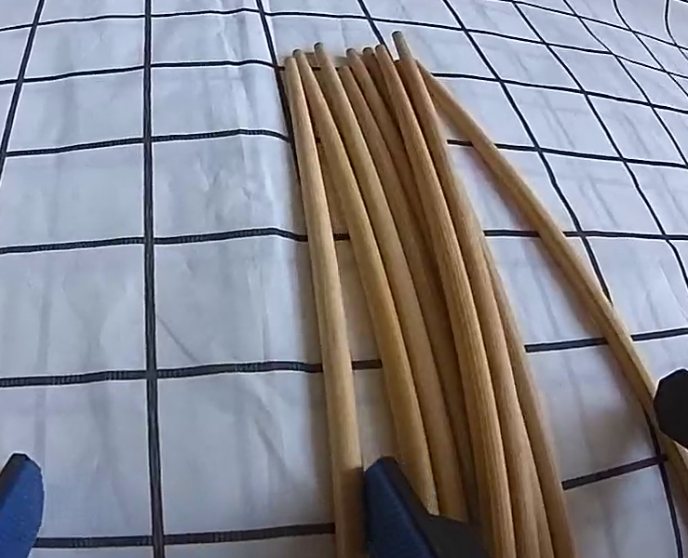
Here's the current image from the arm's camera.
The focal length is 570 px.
Of the pair point 485,89 and point 93,381, the one farther out is point 485,89.
From the lens, point 94,201 is about fifteen centimetres away.
The camera depth at point 546,513 is twelve centimetres.
Point 44,476 is at a depth of eleven centimetres.
